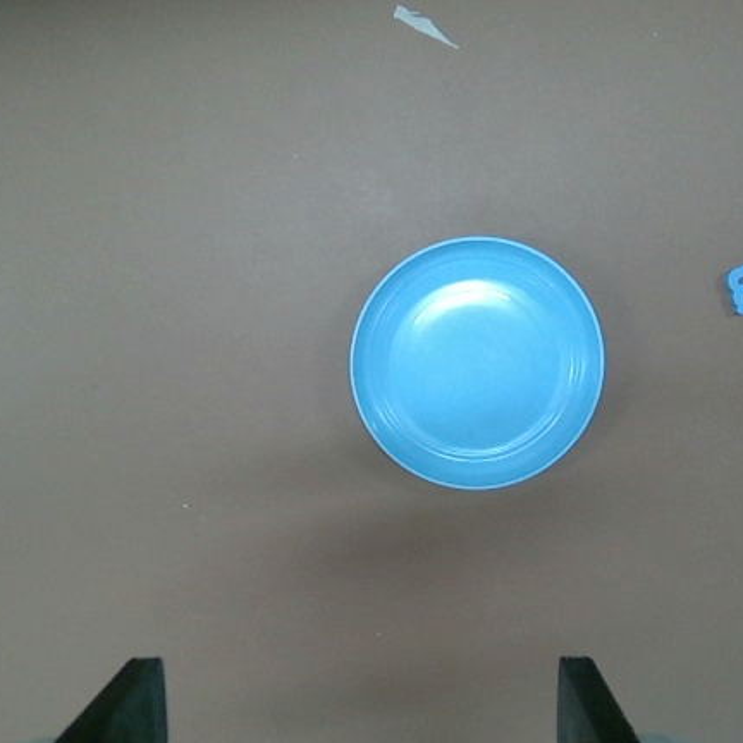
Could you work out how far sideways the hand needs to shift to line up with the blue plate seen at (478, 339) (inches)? 2.7 in right or so.
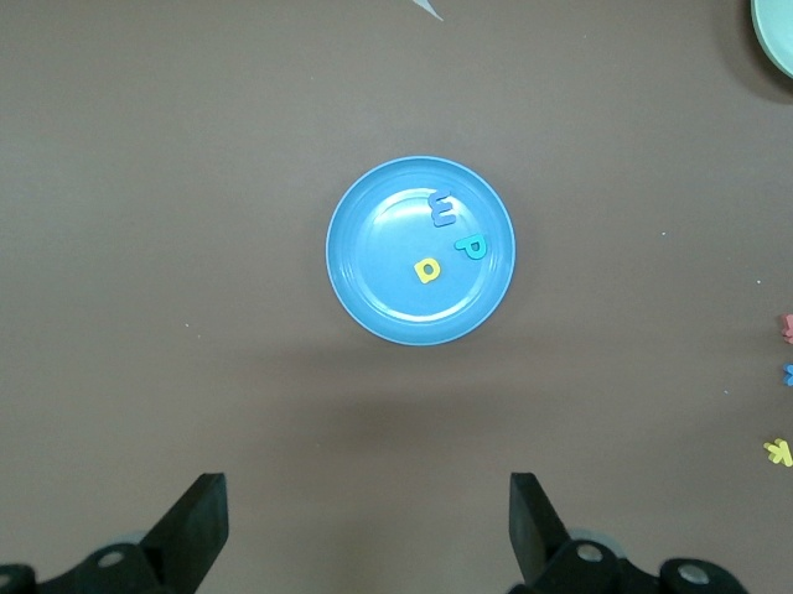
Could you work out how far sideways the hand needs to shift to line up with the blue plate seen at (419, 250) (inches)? 1.2 in right or so.
